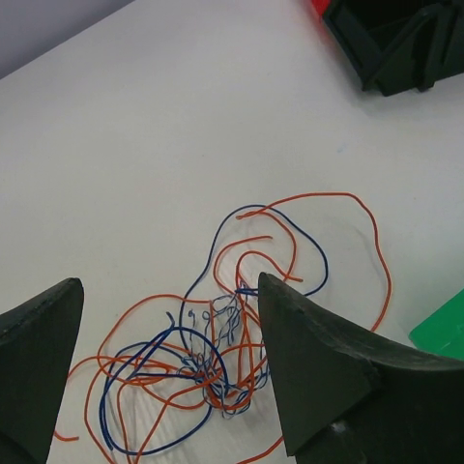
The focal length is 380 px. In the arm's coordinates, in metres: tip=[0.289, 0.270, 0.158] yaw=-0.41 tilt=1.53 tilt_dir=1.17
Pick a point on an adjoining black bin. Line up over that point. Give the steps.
Adjoining black bin: pixel (403, 45)
Spot straight below the gripper: (232, 382)
Error right in the image ≈ 0.169 m
Error up in the image ≈ 0.220 m
Image right, in the arm's axes = (cos(yaw), sin(yaw)) = (cos(-0.41), sin(-0.41)) = (0.917, -0.399)
Image up, in the arm's axes = (-sin(yaw), cos(yaw)) = (0.399, 0.917)
Move = error right · image right + error up · image up = 0.169 · (0.917, -0.399) + 0.220 · (0.399, 0.917) = (0.243, 0.134) m
New position = tip + move = (0.289, 0.270) + (0.243, 0.134) = (0.532, 0.404) m
Length of the move = √(0.243² + 0.134²) = 0.277 m
Lined up before the move (within 0.02 m)? 0.277 ≥ 0.02, so no
